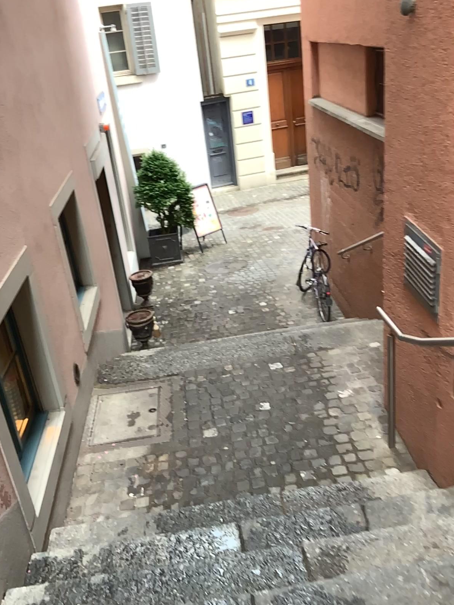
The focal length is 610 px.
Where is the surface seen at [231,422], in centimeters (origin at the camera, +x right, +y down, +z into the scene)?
(3, 84, 428)

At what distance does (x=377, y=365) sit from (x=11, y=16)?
11.7 feet

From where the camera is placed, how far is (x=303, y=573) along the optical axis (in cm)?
230

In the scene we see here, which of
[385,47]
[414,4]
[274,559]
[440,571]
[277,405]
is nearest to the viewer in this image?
[440,571]

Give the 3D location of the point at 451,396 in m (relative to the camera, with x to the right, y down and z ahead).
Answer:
(1.07, 0.45, 2.90)

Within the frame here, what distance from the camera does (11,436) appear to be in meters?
3.32

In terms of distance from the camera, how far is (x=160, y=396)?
4778 mm

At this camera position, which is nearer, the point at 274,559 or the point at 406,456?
the point at 274,559

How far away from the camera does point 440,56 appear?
8.20 ft

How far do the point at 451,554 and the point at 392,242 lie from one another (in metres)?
1.62

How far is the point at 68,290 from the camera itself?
15.4 ft

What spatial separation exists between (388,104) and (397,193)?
477mm

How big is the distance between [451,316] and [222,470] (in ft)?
5.64

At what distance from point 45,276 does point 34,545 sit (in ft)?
5.62

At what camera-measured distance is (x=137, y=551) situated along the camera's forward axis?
275 cm

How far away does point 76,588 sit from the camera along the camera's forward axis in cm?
246

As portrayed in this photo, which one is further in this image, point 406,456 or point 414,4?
point 406,456

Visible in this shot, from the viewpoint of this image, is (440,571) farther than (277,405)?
No

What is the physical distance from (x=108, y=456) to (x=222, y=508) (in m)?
1.10

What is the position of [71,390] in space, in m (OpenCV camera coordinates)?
(-1.11, 0.63, 4.36)

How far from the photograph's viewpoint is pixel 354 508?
291 centimetres

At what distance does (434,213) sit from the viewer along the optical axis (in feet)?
9.08

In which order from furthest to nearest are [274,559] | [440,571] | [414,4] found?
[414,4] → [274,559] → [440,571]
